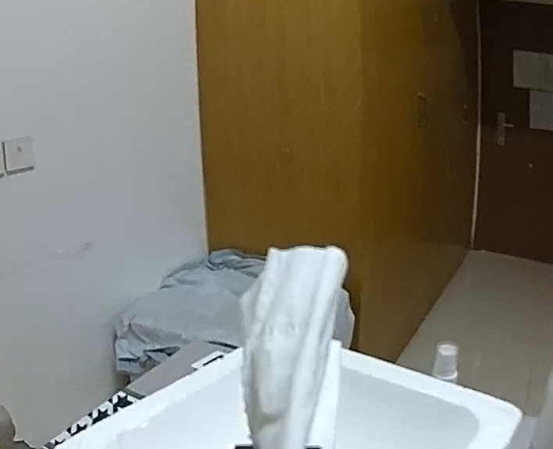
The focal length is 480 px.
Q: For the log: distance between the surface at (433,152) and the surface at (172,32)?
A: 4.3 feet.
Q: Based on this photo, what's the distance between the surface at (535,350) and the surface at (185,368)?
A: 6.9 feet.
Q: What's the straight distance from the surface at (432,213) over to the surface at (92,116)?
A: 5.5 feet.
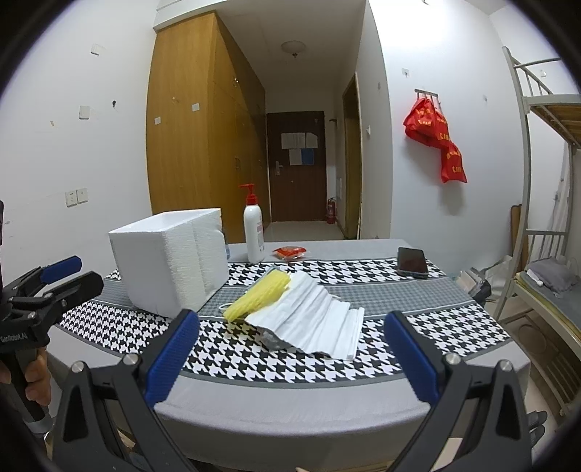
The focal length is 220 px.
Q: For the log: distance between the surface at (367,89) and the surface at (121,289)?
A: 7.0 feet.
Q: Based on this photo, what's the distance between the surface at (339,208) and the surface at (381,304)?
A: 10.8 feet.
Q: What's the straight distance from the surface at (359,228) over to the surface at (274,173)?
A: 7.3 feet.
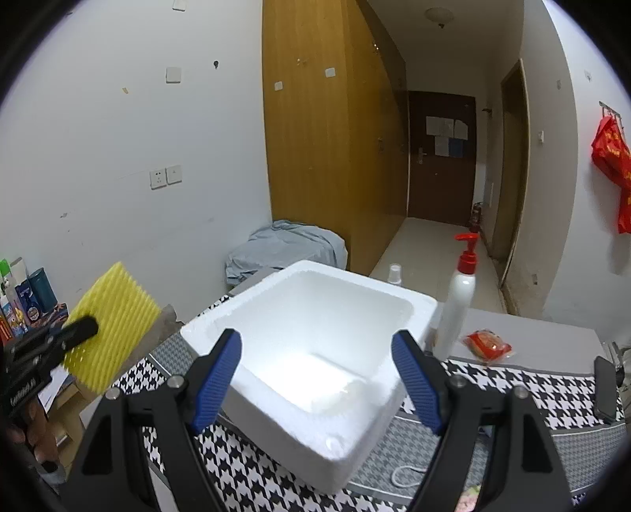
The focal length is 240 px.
Q: For the log: distance between the surface at (253,262) and the surface at (266,218)?
A: 1.7 feet.
Q: Based on this photo, what's the distance between the surface at (188,156) and the surface at (144,272)?
A: 2.0 feet.
Q: What's the straight distance from the surface at (276,101) over to the surface at (490,192)?
A: 8.9 feet.
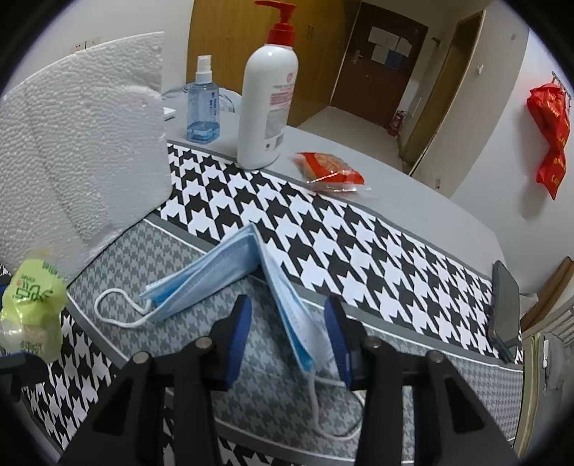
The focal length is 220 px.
Q: For the log: distance between the surface at (356,119) and the surface at (356,75)?
A: 2.5 feet.
Q: Based on this photo, what's the distance between the surface at (106,228) and the surface at (286,62)?
A: 0.7 feet.
Q: What's the straight distance from the surface at (433,224) over to the surface at (343,393)?
A: 0.8 feet.
